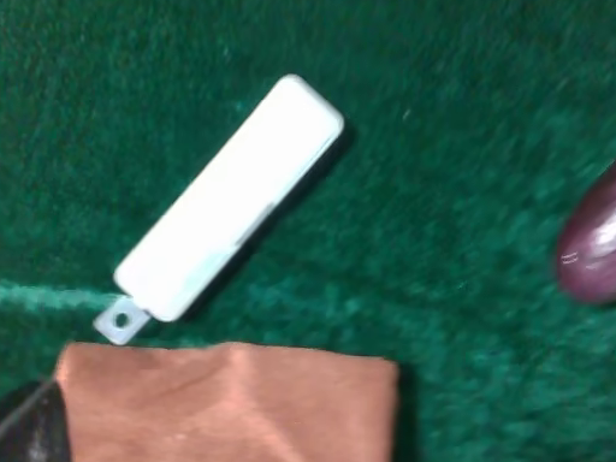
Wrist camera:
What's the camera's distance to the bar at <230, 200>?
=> 333 mm
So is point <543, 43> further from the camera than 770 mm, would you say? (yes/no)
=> no
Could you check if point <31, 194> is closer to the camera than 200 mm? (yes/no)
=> no
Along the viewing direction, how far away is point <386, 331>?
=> 352 mm
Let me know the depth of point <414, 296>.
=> 349 mm
